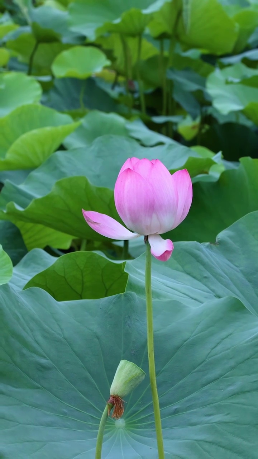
Operator: Tell me the width of the pink lotus flower in the real world. Use inches.
Robot: 5.8
Operator: At what distance from the camera does the pink lotus flower appear? Use inches.
Robot: 41.2
Operator: wondering how long the outer pink petal near (163, 196) is
Use inches.
Robot: 4.0
